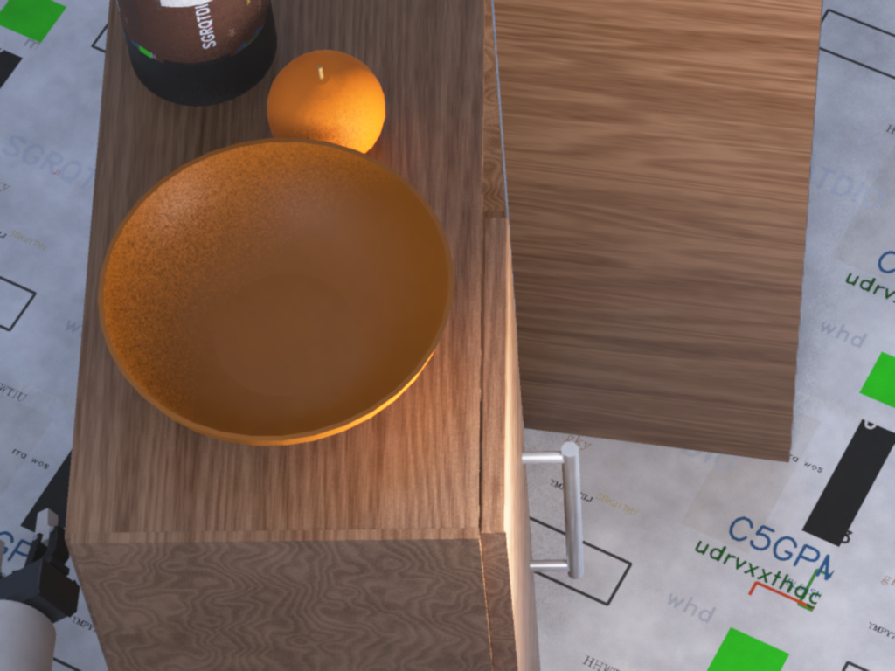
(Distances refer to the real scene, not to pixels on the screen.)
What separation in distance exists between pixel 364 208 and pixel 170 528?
0.215 m

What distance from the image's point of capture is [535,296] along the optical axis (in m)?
2.346

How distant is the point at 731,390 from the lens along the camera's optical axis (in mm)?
2411

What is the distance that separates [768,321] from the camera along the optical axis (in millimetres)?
2319

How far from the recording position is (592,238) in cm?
226.6

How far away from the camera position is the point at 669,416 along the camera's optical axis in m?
2.460

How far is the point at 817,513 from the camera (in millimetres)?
2468

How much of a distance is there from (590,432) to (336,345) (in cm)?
68.7

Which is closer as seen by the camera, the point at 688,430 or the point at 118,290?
the point at 118,290

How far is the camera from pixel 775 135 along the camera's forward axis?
2122mm

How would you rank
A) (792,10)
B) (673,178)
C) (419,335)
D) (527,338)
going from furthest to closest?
1. (527,338)
2. (673,178)
3. (792,10)
4. (419,335)

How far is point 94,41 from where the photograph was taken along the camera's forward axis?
2730 millimetres

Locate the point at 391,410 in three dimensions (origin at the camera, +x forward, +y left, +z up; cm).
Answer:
(182.3, 3.1, -4.1)

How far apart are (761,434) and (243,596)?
2.334 feet

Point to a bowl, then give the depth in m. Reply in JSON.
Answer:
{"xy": [276, 291], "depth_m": 1.862}

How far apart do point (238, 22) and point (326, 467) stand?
0.880 feet

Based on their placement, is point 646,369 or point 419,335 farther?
point 646,369

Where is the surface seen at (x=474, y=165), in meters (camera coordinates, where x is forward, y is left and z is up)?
(1.903, -0.015, 0.098)
